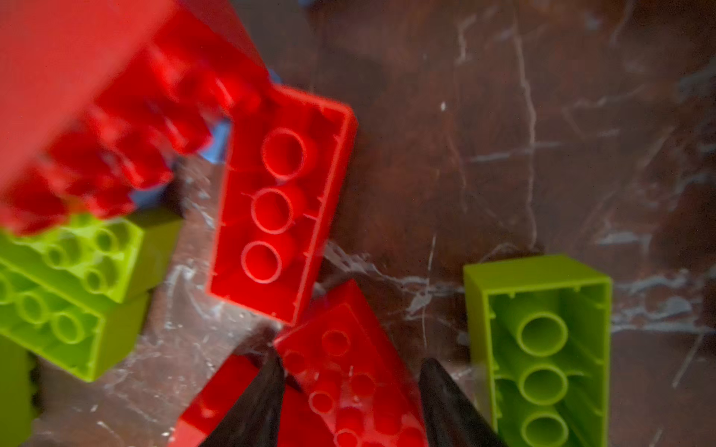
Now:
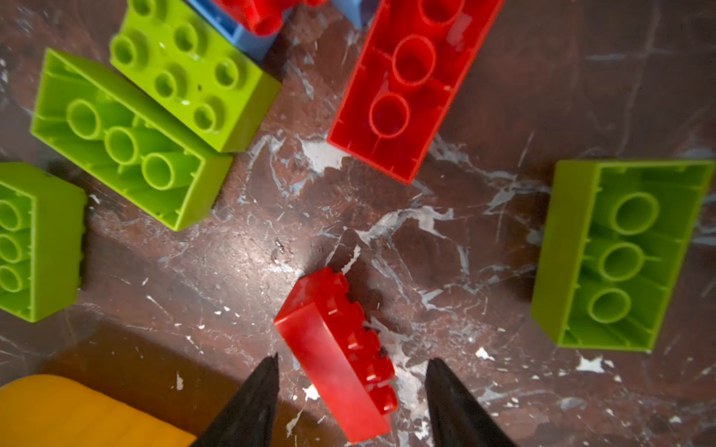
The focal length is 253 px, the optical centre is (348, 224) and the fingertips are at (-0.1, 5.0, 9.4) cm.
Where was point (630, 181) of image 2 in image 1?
[529, 299]
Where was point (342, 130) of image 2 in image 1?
[219, 282]
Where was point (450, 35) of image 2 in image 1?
[305, 179]
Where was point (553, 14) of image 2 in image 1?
[425, 125]
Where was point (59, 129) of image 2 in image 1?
out of view
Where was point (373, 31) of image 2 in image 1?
[226, 189]
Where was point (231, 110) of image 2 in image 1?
[121, 265]
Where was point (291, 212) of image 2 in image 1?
[215, 334]
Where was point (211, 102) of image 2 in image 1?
[99, 264]
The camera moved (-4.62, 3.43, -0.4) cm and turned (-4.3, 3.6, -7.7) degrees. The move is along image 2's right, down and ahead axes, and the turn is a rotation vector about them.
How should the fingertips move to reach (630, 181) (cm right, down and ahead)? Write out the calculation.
Match in image 1: (529, 299)
Lens distortion: small
Without the rotation = (529, 299) rotated by (4.3, -3.6, 7.7) degrees = (493, 297)
Parallax in x = 493 - 630 = -137 px
Pixels from centre = 493 - 348 = 145 px
Depth = (focal length × move right - pixels from centre × move ahead) / parallax = (253 × (-4.62) - 145 × (-0.4)) / (-137) = (-1168.86 - (-58)) / (-137) = -1110.86 / (-137) = 8.1 cm
Right of the camera = (x - centre x) × depth / focal length = (630 - 348) × 8.1 / 253 = 9.0 cm
Down from the camera = (y - centre y) × depth / focal length = (181 - 224) × 8.1 / 253 = -1.4 cm
Offset = (right, down, depth) - fingertips = (9.0, -1.4, 8.1) - (-0.1, 5.0, 9.4) = (9.1, -6.4, -1.3) cm
Between the fingers? no
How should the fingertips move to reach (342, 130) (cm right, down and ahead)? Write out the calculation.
Match in image 1: (219, 282)
Lens distortion: small
Without the rotation = (219, 282) rotated by (4.3, -3.6, 7.7) degrees = (194, 245)
Parallax in x = 194 - 342 = -148 px
Pixels from centre = 194 - 348 = -154 px
Depth = (focal length × move right - pixels from centre × move ahead) / parallax = (253 × (-4.62) - (-154) × (-0.4)) / (-148) = (-1168.86 - 61.6) / (-148) = -1230.46 / (-148) = 8.3 cm
Right of the camera ≈ -0.2 cm
Down from the camera ≈ -2.9 cm
Offset = (right, down, depth) - fingertips = (-0.2, -2.9, 8.3) - (-0.1, 5.0, 9.4) = (-0.1, -7.9, -1.1) cm
Between the fingers? no
